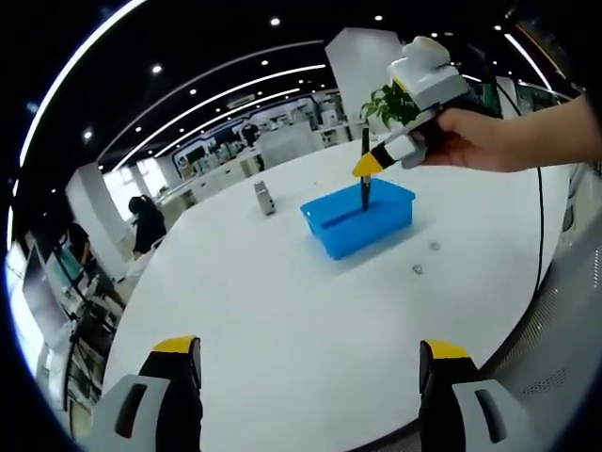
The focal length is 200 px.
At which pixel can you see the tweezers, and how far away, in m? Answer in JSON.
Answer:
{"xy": [365, 185], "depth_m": 0.253}

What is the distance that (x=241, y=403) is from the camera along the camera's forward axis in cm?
15.3

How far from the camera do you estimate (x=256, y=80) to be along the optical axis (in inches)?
119.00

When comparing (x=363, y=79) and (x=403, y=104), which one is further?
(x=363, y=79)

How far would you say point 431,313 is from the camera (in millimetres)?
180

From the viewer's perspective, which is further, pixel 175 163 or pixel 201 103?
pixel 175 163

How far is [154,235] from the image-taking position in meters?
1.40

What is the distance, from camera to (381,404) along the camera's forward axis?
12.5 centimetres

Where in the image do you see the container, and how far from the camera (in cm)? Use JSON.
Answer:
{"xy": [362, 220], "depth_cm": 26.9}

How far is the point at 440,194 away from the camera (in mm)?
354

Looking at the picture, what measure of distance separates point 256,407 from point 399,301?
0.20 metres

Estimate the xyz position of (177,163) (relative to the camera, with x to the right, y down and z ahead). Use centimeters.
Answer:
(-375.8, -226.4, 425.5)

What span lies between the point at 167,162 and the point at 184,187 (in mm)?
3283

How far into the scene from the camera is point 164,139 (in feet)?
12.06

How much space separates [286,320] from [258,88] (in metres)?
5.41

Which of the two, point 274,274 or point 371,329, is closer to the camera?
point 371,329

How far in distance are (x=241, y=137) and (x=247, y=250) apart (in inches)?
199.99

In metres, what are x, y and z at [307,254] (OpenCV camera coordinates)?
(-0.008, 0.017, 0.328)

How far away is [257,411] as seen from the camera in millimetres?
145
